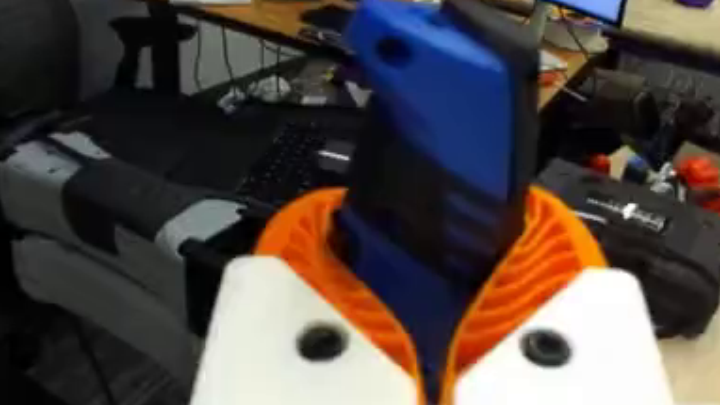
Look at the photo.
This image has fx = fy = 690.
In camera coordinates, the point at [656, 206] has a depth of 2.5 ft.
The distance between the camera and the point at [6, 174] comes out to 1.6 ft.
In the depth comparison of the point at [556, 61] and the point at [123, 12], the closer one is the point at [556, 61].
Looking through the camera, the point at [294, 6] is about 6.0 ft away.
